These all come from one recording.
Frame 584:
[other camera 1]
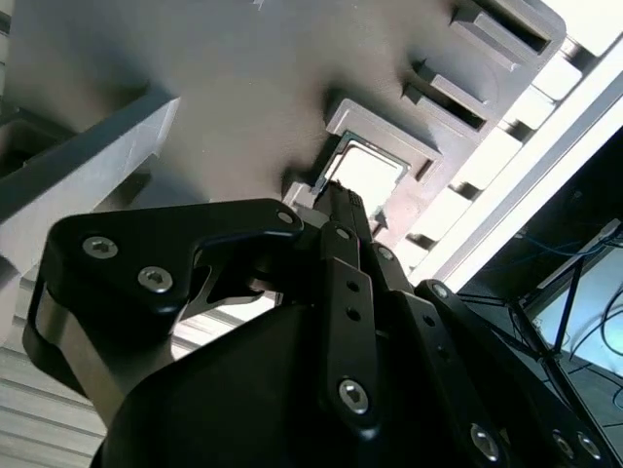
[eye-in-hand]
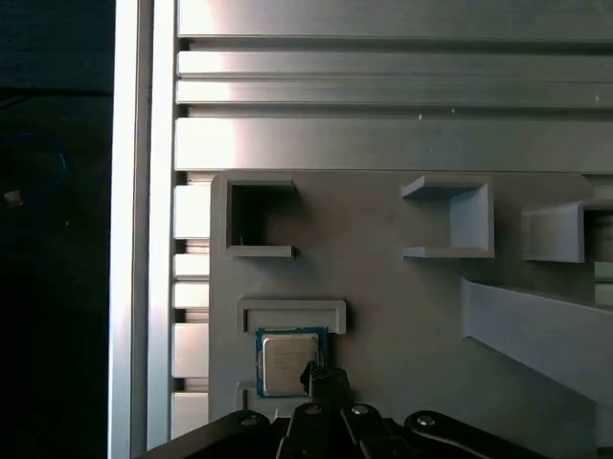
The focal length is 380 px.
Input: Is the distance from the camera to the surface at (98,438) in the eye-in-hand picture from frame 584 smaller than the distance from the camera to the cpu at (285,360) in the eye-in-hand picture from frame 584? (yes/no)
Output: no
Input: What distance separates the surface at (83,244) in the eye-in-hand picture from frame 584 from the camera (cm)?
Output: 107.2
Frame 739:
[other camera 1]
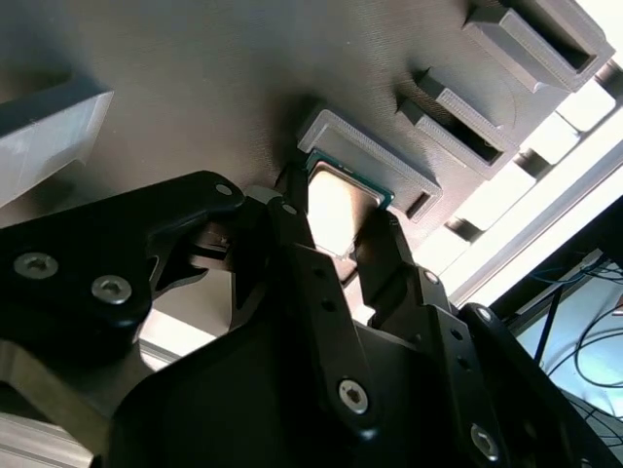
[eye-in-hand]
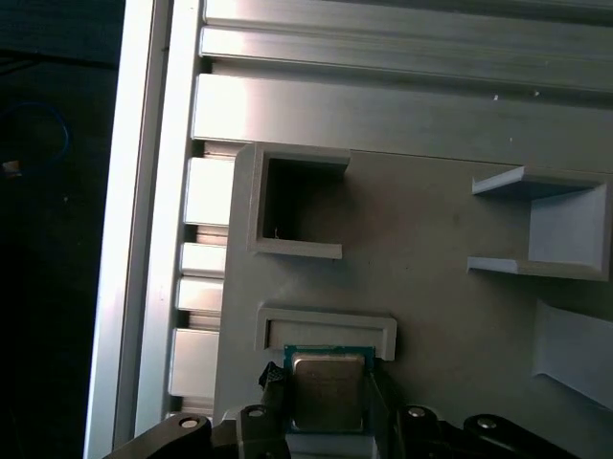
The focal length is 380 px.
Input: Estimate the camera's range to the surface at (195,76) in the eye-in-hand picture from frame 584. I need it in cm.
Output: 22.3
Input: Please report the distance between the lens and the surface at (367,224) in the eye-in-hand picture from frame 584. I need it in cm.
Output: 21.3
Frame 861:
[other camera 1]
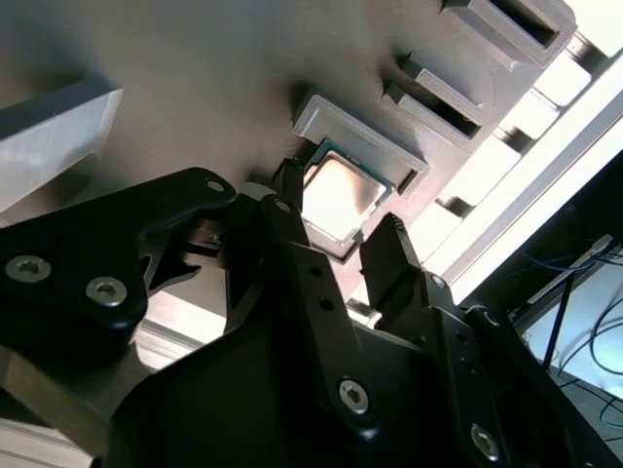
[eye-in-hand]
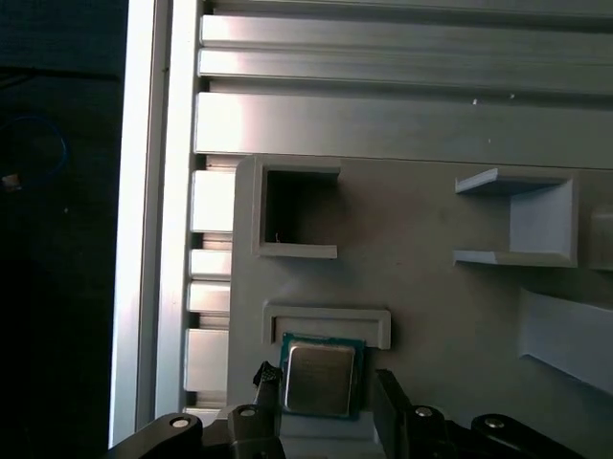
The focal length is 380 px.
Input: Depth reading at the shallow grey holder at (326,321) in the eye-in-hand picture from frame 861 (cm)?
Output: 17.3
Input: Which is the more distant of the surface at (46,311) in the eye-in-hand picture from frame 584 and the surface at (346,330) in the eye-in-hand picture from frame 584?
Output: surface at (46,311) in the eye-in-hand picture from frame 584
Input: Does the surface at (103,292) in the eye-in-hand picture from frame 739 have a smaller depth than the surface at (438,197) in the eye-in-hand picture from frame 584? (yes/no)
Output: yes
